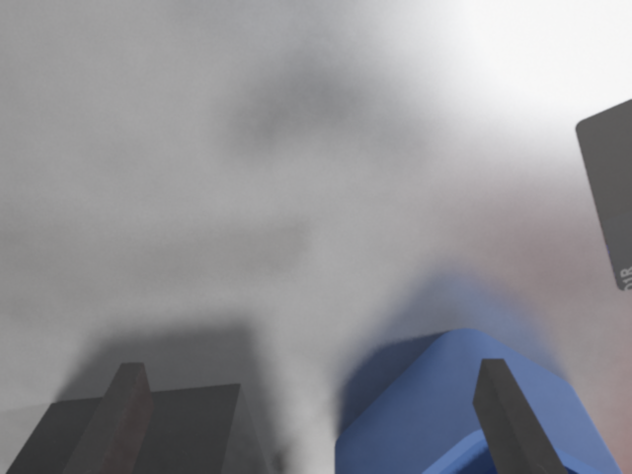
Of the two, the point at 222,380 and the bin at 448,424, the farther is the point at 222,380.
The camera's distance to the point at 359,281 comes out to 22.5 centimeters.
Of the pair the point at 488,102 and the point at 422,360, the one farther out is the point at 422,360.
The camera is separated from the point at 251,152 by 19.8 centimeters.
